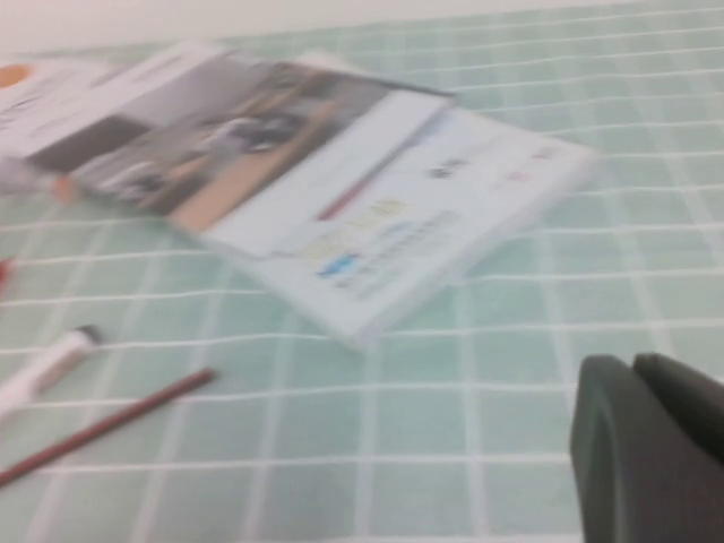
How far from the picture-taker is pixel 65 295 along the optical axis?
0.426 meters

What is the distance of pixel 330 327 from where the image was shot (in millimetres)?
367

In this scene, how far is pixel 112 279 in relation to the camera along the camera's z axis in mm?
433

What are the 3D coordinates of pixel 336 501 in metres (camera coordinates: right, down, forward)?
(-0.007, 0.096, 0.296)

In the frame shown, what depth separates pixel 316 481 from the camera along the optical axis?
30.5cm

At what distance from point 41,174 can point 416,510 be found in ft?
1.257

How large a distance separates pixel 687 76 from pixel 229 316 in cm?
41.8

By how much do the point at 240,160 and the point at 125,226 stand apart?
93mm

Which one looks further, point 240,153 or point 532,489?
point 240,153

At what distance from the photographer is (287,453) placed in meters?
0.318

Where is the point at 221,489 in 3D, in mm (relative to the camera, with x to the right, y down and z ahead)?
(-59, 94, 307)

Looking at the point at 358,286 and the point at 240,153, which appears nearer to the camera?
the point at 358,286

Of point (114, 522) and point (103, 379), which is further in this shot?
point (103, 379)

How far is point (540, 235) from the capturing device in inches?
16.58

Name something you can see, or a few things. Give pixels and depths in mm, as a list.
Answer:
- white book [430, 216]: 430 mm

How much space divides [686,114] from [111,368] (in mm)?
437

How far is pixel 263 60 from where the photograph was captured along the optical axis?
0.633 meters

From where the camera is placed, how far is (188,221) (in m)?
0.439
